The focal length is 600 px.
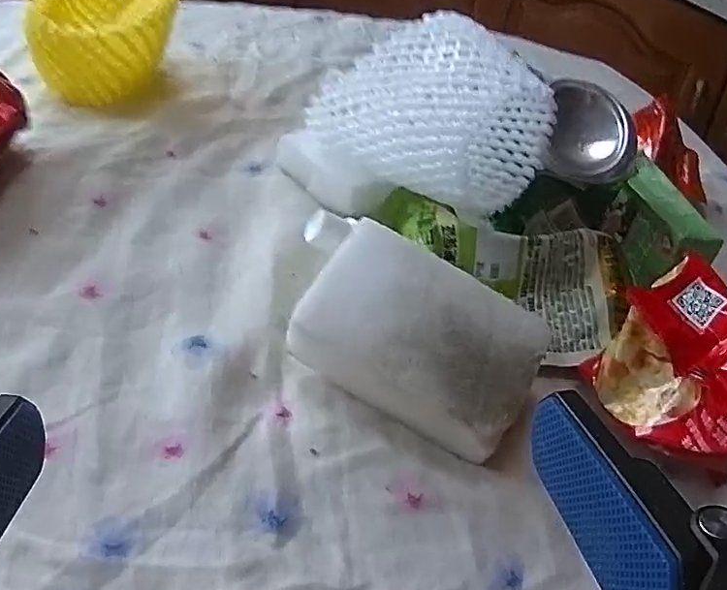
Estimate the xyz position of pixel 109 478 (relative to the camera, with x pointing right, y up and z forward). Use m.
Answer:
(-0.076, -0.058, 0.167)

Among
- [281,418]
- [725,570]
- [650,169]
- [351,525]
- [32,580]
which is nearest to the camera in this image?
[725,570]

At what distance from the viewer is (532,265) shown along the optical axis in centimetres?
24.4

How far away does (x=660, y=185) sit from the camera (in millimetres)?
286

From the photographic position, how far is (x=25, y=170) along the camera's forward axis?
10.33 inches

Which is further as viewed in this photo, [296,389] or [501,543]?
[296,389]

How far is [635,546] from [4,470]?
10.1 centimetres

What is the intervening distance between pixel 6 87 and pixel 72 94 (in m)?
0.068

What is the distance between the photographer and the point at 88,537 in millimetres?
151

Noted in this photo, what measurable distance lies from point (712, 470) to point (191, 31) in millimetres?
462

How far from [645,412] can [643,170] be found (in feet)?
0.508

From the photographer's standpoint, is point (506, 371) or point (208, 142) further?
point (208, 142)

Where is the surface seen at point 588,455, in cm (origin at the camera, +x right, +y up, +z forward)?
(3.9, -2.8, 9.5)

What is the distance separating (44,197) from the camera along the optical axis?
25.2 cm

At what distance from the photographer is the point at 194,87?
36.2 cm

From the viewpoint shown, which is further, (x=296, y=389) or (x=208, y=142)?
(x=208, y=142)

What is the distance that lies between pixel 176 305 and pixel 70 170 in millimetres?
110

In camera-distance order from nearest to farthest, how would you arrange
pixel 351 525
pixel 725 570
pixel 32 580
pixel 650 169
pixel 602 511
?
1. pixel 725 570
2. pixel 602 511
3. pixel 32 580
4. pixel 351 525
5. pixel 650 169

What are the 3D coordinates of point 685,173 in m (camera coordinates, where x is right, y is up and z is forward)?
(0.224, 0.075, 0.363)

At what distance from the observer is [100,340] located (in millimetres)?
203

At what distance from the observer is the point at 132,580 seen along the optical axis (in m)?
0.146

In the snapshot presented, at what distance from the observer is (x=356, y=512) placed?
0.178 m

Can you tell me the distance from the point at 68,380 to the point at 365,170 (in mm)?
155
